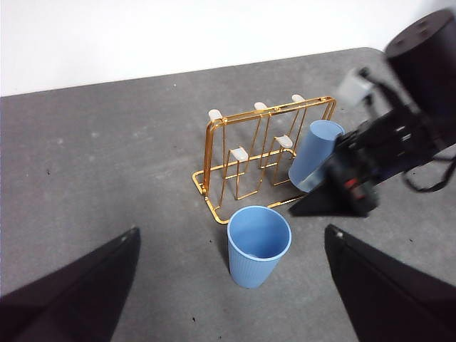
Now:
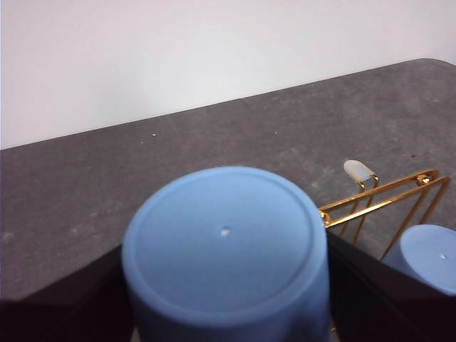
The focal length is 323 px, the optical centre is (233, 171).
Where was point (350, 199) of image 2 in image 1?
[291, 106]
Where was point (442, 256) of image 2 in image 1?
[327, 132]
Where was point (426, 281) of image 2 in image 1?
[318, 139]
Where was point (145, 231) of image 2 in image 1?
moved
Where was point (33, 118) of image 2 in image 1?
[98, 66]
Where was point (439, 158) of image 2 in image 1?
[357, 111]
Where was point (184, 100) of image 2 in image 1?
[195, 63]
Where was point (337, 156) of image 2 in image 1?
hidden
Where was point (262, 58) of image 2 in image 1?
[250, 37]
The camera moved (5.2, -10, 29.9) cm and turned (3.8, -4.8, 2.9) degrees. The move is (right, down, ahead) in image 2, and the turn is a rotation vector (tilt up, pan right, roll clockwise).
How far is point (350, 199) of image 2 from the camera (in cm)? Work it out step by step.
In image 1: (291, 106)
Lens distortion: small
Corrected for the turn = (291, 106) rotated by (-3.8, 4.8, -2.9) degrees = (316, 124)
Parallax in y = 124 - 199 = -75 px
Pixels from centre = 124 - 171 = -47 px
Depth = (focal length * move down - pixels from centre * move ahead) / parallax = (323 * (-10) - (-47) * 29.9) / (-75) = (-3230 - (-1405.3)) / (-75) = -1824.7 / (-75) = 24.3 cm
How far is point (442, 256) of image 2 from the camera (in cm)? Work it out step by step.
In image 1: (327, 132)
Lens distortion: small
Corrected for the turn = (327, 132) rotated by (-3.8, 4.8, -2.9) degrees = (355, 147)
Parallax in y = 147 - 256 = -109 px
Pixels from centre = 147 - 171 = -24 px
Depth = (focal length * move down - pixels from centre * move ahead) / parallax = (323 * (-10) - (-24) * 29.9) / (-109) = (-3230 - (-717.6)) / (-109) = -2512.4 / (-109) = 23.0 cm
